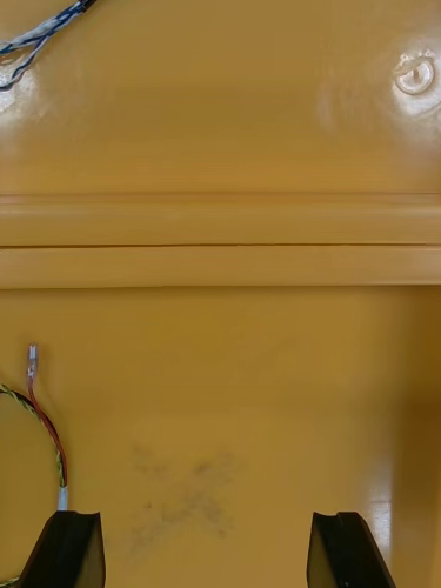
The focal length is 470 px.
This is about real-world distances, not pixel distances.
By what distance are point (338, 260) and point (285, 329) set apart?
0.262 feet

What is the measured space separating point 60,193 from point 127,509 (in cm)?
17.9

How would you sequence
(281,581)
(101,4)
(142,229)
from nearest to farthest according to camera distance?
(142,229)
(101,4)
(281,581)

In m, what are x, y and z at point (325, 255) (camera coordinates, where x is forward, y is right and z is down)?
(0.174, 0.039, -0.014)

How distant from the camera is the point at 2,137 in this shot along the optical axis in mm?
220

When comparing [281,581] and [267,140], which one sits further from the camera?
[281,581]

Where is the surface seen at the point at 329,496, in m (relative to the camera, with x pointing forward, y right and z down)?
(0.267, 0.063, 0.118)

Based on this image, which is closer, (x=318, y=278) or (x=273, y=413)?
(x=318, y=278)

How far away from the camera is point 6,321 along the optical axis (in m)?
0.238

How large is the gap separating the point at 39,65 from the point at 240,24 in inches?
3.76

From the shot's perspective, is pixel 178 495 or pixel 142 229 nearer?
pixel 142 229

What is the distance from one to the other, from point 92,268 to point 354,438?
17.7 cm

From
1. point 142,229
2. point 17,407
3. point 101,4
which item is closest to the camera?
point 142,229

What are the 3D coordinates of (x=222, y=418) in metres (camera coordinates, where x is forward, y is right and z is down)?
(0.255, 0.001, 0.068)

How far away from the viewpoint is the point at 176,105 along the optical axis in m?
0.221

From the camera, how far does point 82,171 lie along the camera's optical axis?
0.226 meters

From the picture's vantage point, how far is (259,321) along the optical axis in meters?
0.245

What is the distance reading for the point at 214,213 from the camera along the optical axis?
17.0cm

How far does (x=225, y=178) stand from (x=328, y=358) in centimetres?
11.0

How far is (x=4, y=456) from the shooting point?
25.2 cm

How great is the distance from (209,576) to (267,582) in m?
0.035

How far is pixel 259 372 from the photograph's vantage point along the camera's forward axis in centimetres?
25.1

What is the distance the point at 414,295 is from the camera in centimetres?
24.7
